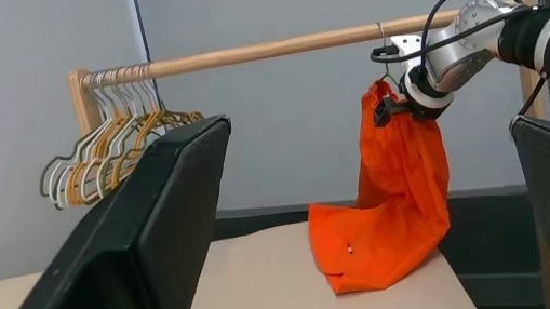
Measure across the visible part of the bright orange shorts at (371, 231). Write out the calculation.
Real size ≈ 24.5 cm
Edge pixels: (342, 293), (426, 120)
Size in pixels = sqrt((426 - 342)^2 + (293 - 120)^2) = 192 px
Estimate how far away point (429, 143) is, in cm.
58.0
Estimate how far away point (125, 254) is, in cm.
6.1
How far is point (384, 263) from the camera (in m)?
0.55
